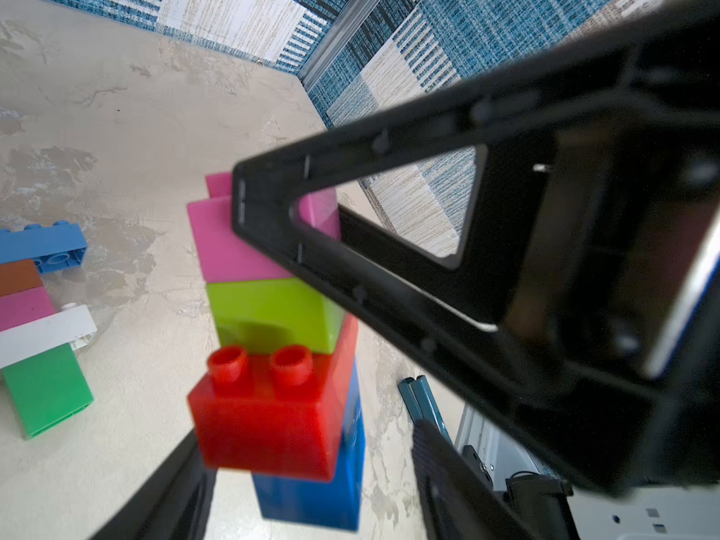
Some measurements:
Depth to the spot at pixel (428, 80), please.

597 millimetres

How far back from the lens is the spot at pixel (97, 410)?

185 millimetres

At what distance from the camera does the spot at pixel (69, 68) appear?

258 millimetres

Looking at this photo, is the spot at pixel (101, 481) or the spot at pixel (10, 298) farther from where the picture was taken?

the spot at pixel (101, 481)

Camera distance of the spot at pixel (69, 211)?

213 millimetres

Is it more than 1000 millimetres from the camera to the spot at pixel (430, 227)? Answer yes or no.

no

